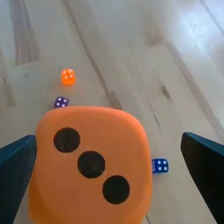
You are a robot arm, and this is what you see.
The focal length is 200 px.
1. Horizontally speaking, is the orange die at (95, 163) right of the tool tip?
No.
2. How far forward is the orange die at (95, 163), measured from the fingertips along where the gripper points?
About 13 mm.
